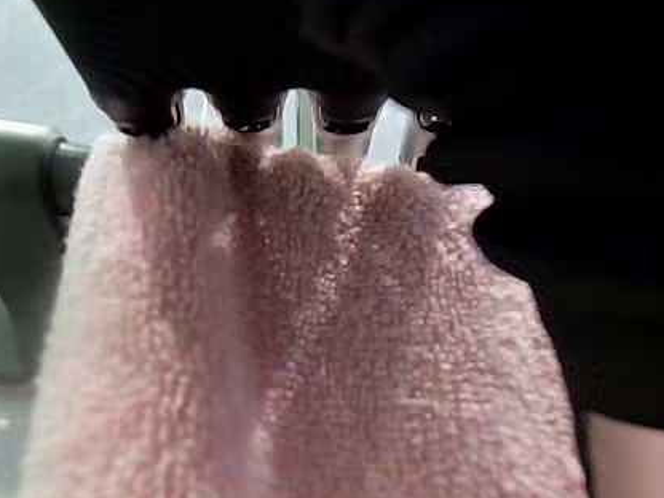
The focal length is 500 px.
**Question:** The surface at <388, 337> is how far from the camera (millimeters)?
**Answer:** Approx. 91 mm

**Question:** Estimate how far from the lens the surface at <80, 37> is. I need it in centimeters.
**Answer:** Approx. 7.8 cm

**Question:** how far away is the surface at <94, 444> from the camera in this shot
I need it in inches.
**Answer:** Approx. 2.5 in

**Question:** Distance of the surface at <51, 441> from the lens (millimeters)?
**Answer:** Approx. 63 mm

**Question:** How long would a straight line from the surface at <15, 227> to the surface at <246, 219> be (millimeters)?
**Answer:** Approx. 51 mm

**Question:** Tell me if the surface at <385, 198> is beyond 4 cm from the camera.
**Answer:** Yes

